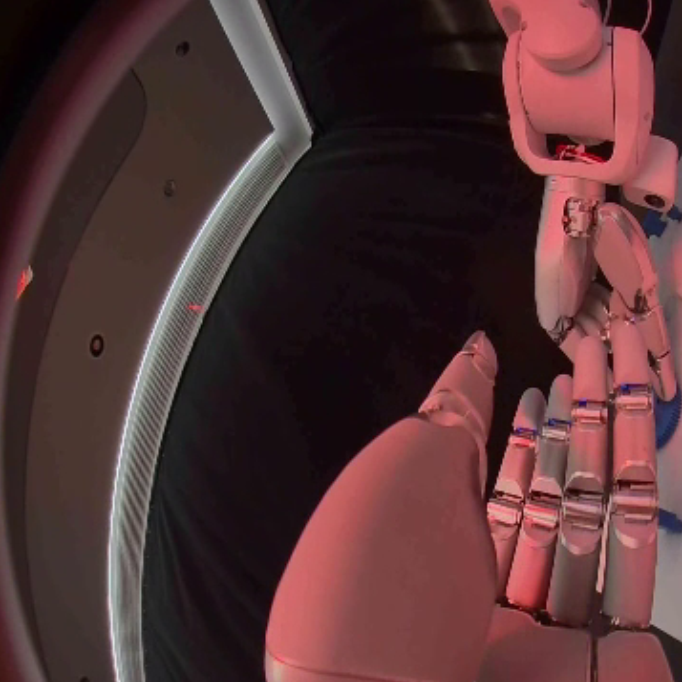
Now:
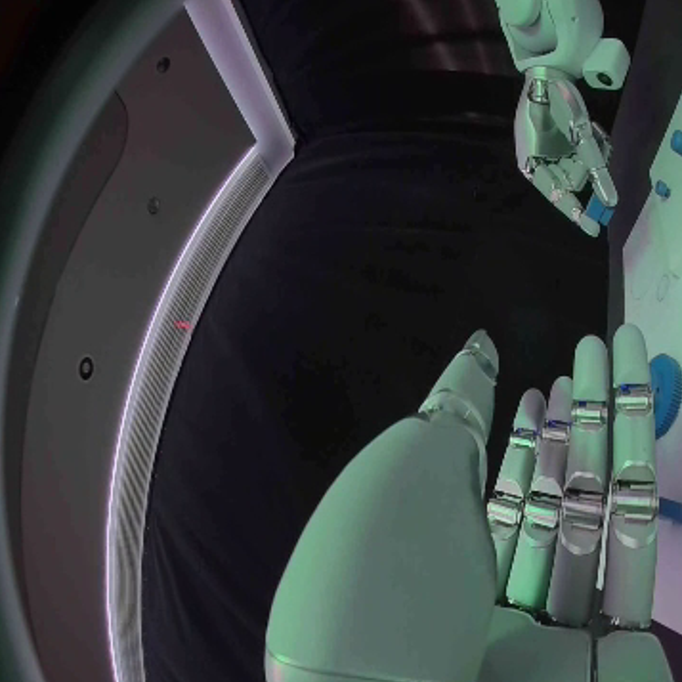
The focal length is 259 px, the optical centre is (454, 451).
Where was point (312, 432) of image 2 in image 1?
[320, 421]
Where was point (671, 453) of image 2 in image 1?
[667, 466]
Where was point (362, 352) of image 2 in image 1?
[372, 345]
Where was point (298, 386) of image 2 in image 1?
[308, 375]
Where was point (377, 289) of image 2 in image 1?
[389, 284]
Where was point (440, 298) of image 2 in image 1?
[451, 298]
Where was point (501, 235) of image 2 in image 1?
[514, 239]
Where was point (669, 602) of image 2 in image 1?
[659, 605]
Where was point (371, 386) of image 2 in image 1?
[380, 380]
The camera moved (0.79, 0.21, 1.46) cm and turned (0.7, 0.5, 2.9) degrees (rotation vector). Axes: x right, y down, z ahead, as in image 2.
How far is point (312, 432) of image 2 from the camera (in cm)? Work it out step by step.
Match in image 1: (320, 421)
Lens distortion: too large to triangulate
Depth by eye ≈ 69.7 cm
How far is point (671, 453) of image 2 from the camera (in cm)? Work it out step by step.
Match in image 1: (667, 466)
Lens distortion: too large to triangulate
Depth by eye ≈ 16.4 cm
